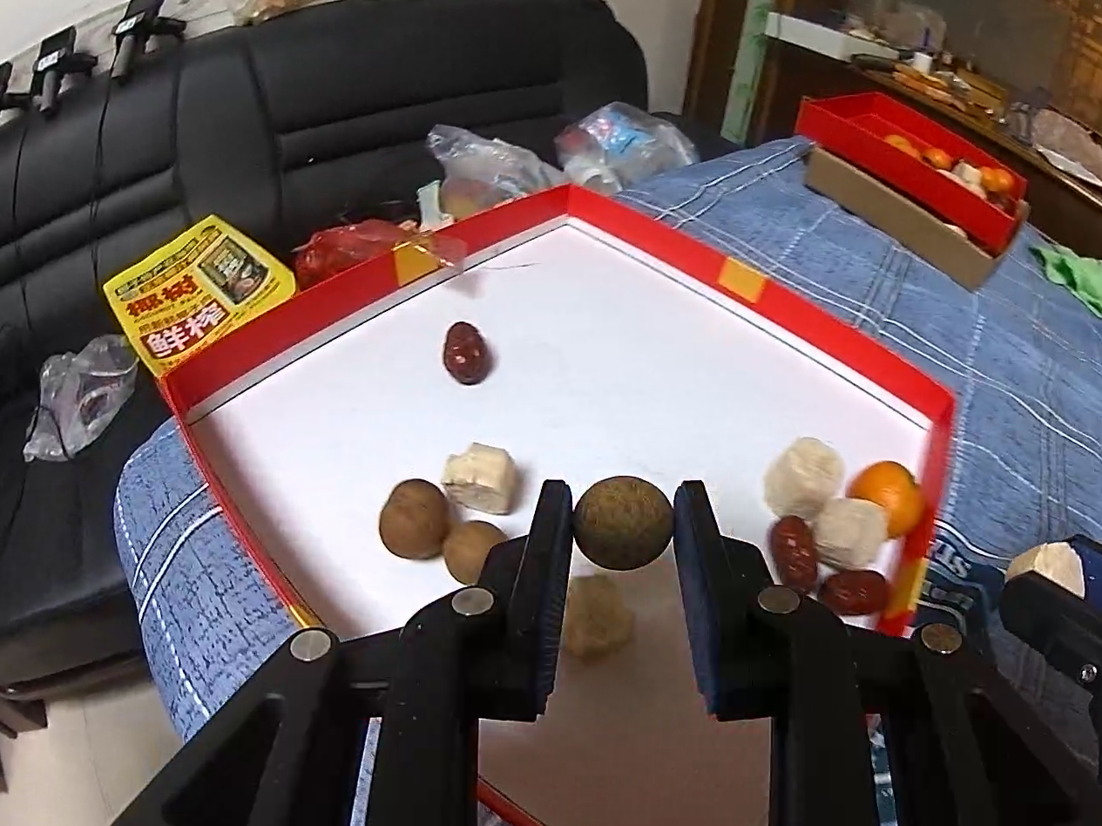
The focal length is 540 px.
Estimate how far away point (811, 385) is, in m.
0.265
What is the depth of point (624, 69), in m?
1.149
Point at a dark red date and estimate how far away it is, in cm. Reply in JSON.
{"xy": [465, 347], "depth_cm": 21.6}
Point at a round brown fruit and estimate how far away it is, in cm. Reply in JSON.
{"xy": [469, 544], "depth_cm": 14.9}
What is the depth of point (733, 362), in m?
0.267
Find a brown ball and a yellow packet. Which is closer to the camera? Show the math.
Brown ball: at (619, 516), depth: about 11.3 cm
Yellow packet: at (208, 280), depth: about 58.3 cm
Comparison: 11.3 < 58.3
Closer: brown ball
